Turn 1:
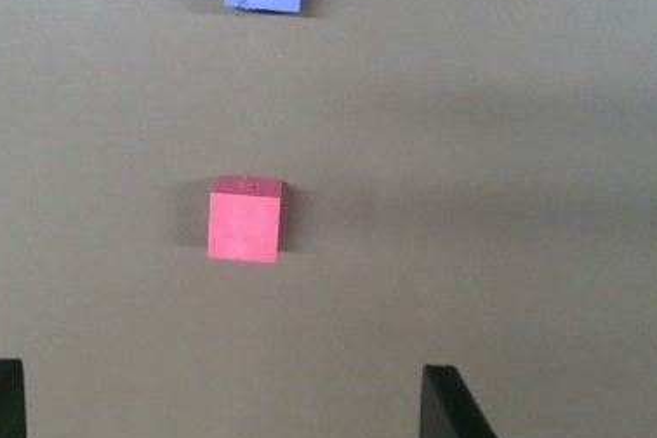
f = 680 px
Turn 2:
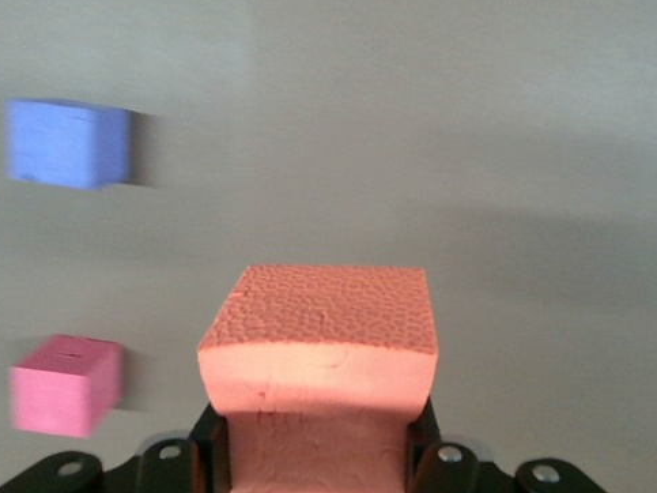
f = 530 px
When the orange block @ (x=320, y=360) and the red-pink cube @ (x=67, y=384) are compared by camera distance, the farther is the red-pink cube.
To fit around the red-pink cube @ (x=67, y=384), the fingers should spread 97 millimetres.
